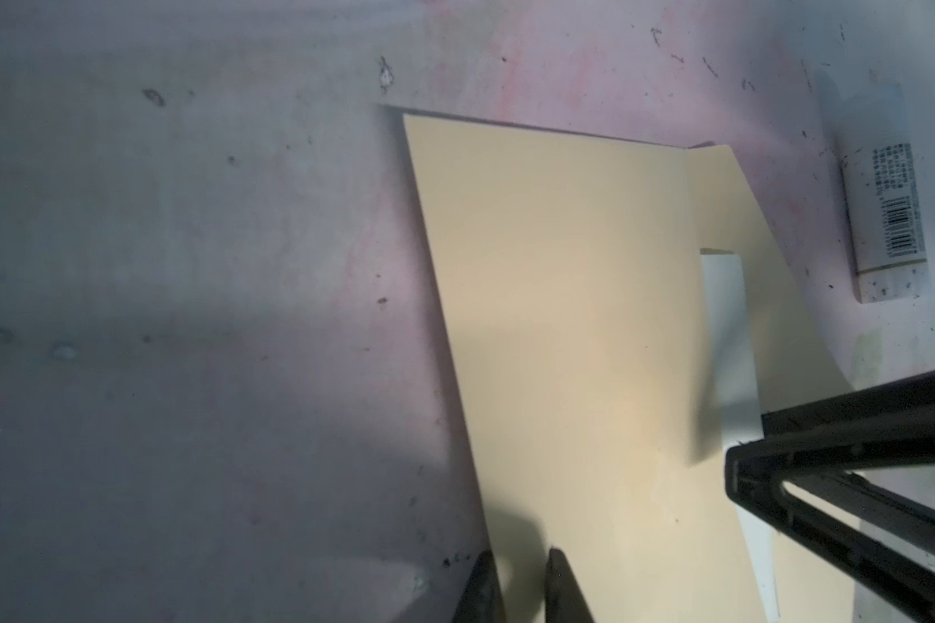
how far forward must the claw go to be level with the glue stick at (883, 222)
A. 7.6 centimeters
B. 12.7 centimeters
B. 12.7 centimeters
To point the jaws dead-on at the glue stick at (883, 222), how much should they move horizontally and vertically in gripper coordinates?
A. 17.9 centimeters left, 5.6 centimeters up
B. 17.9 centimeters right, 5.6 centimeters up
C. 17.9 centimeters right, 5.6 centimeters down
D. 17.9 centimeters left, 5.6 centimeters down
B. 17.9 centimeters right, 5.6 centimeters up
